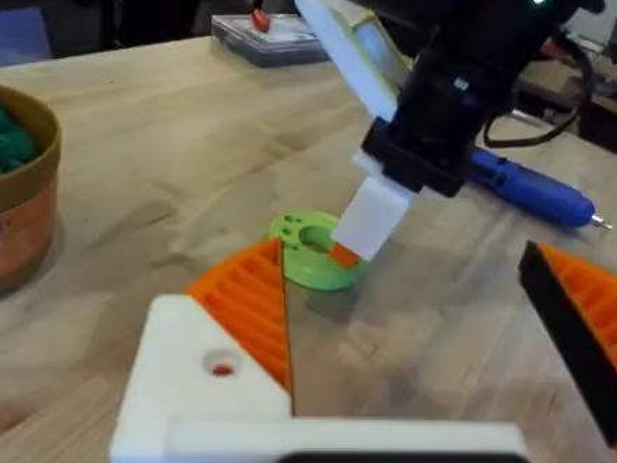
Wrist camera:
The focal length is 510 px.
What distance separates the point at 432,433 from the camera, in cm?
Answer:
8.3 cm
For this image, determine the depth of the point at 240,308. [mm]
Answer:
128 mm
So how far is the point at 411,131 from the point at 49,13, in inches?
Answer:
133.3 in
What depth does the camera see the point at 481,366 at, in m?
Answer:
0.397 m
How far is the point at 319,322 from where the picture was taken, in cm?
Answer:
38.7 cm
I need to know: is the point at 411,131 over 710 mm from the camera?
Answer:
No
